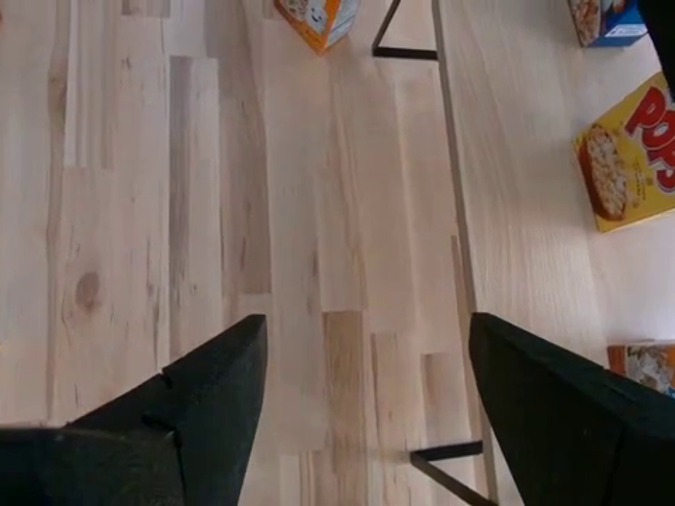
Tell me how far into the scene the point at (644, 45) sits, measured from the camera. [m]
0.36 metres.

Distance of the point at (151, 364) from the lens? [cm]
38 centimetres.

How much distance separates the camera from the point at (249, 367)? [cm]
9 centimetres.

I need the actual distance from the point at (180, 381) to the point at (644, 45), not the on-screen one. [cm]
43 centimetres.

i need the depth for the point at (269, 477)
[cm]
38 centimetres.

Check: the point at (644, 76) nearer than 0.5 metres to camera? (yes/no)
Yes.

